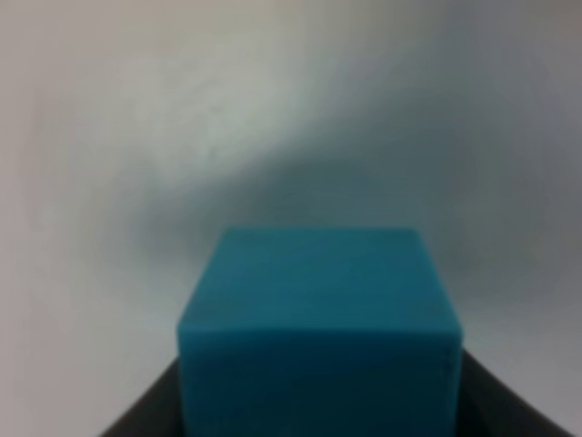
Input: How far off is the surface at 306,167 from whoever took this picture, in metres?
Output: The camera is 0.142 metres from the surface at 306,167.
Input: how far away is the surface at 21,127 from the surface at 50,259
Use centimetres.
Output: That's roughly 3.7 centimetres.
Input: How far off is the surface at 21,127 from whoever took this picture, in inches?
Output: Roughly 5.7 inches.
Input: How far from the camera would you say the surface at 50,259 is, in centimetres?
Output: About 15.5 centimetres from the camera.
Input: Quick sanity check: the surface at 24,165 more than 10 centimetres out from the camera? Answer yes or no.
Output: yes
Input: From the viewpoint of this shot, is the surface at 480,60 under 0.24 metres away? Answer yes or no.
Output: yes
